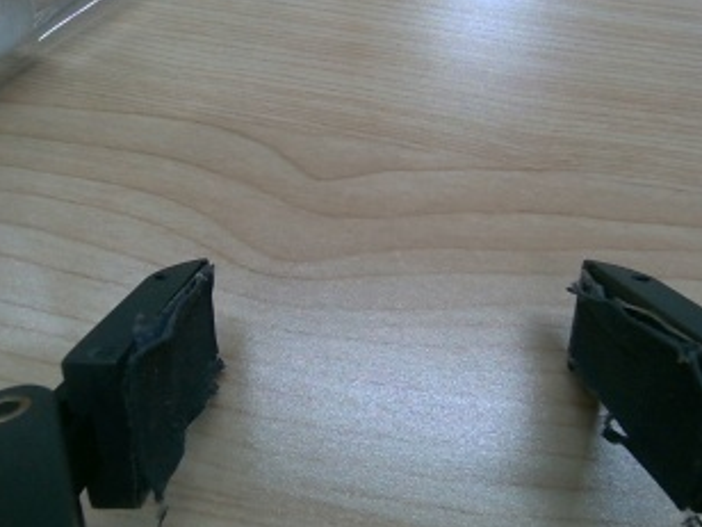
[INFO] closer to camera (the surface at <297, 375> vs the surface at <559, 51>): the surface at <297, 375>
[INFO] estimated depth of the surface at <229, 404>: 10.5 centimetres
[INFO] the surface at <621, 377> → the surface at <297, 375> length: 6.3 centimetres
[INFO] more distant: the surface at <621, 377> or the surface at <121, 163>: the surface at <121, 163>
